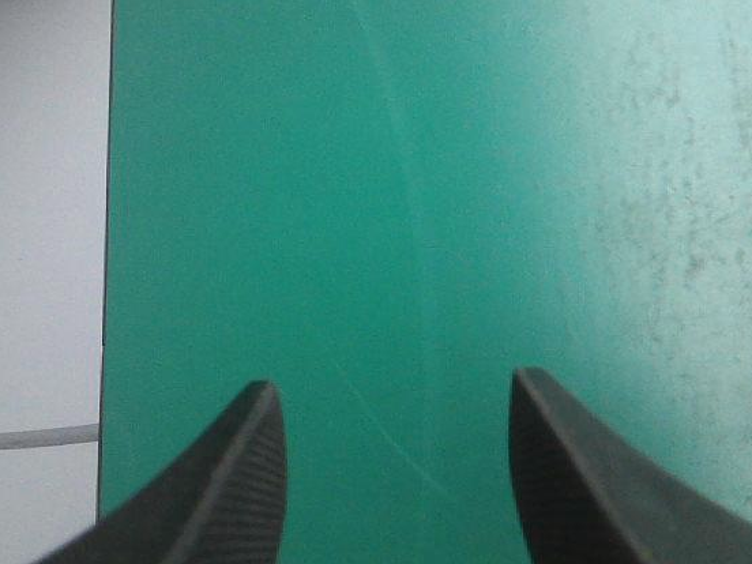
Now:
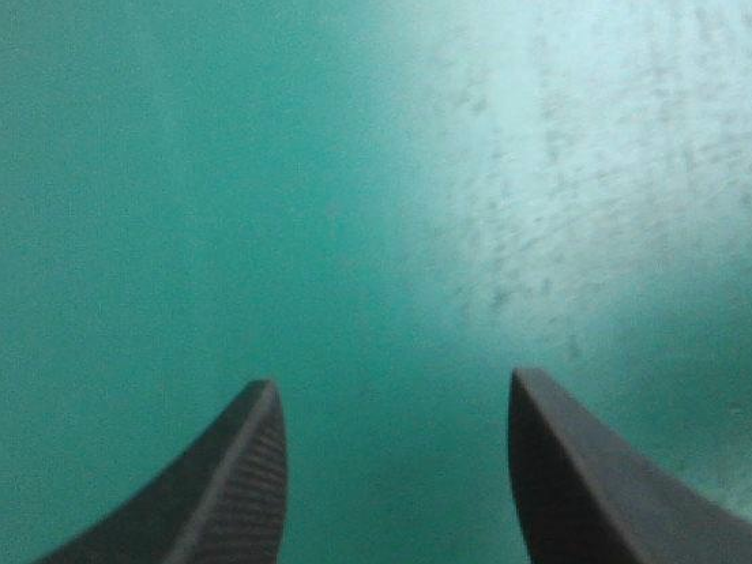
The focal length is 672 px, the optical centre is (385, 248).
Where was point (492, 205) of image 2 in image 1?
[687, 183]
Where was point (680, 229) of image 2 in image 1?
out of view
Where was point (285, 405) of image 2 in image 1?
[495, 352]
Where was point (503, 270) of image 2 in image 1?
[697, 240]
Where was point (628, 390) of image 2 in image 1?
out of view
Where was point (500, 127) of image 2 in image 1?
[693, 117]
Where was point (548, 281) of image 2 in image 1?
[741, 251]
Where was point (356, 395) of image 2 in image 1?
[559, 346]
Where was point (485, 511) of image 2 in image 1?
[682, 451]
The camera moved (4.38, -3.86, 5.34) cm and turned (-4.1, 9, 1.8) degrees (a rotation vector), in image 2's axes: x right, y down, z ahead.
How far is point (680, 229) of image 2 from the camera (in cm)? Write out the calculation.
Same point in image 1: out of view, so can't triangulate
Depth ≈ 26.5 cm
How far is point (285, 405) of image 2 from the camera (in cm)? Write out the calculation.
Same point in image 1: (495, 352)
Lens distortion: small
Corrected for the turn = (495, 352) rotated by (4.1, -9, -1.8) degrees = (390, 300)
Disparity in x = 390 - 285 = 105 px
Pixels from centre = 390 - 385 = 5 px
Depth = (focal length × move right - pixels from centre × move ahead) / disparity = (672 × 4.38 - 5 × 5.34) / 105 = (2943.36 - 26.7) / 105 = 2916.66 / 105 = 27.8 cm
